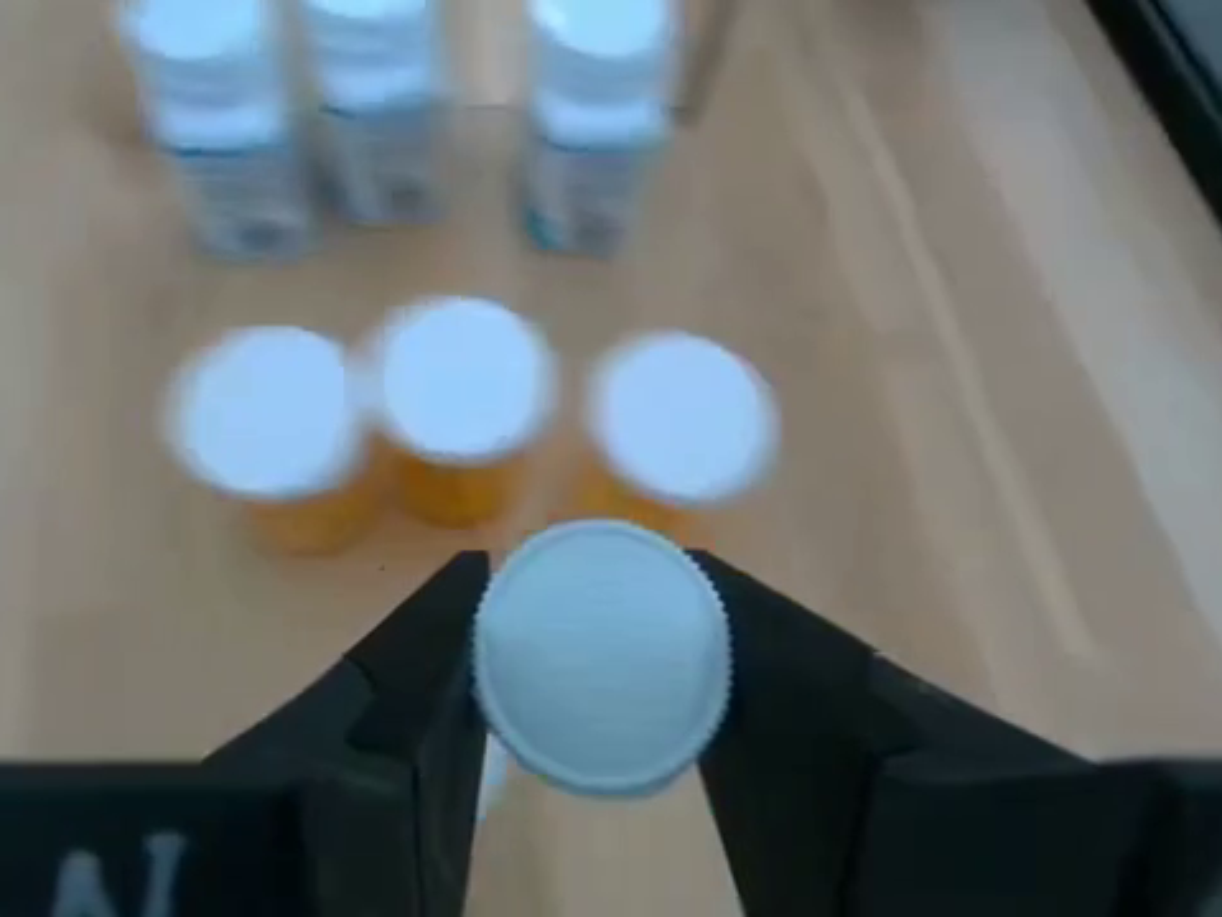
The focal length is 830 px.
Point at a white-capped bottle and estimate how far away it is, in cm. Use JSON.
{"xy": [372, 36], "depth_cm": 23.7}
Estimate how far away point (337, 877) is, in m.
0.041
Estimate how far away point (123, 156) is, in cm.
37.3
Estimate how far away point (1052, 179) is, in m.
0.393
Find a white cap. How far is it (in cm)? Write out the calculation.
Pixel: (686, 424)
Edge pixels: (599, 369), (767, 470)
Apparent size = sqrt((767 - 599)**2 + (470 - 369)**2) = 196 px
Actual size ~ 4.8 cm
Distance = focal length * actual size / apparent size = 830 * 4.8 / 196 = 20.3 cm
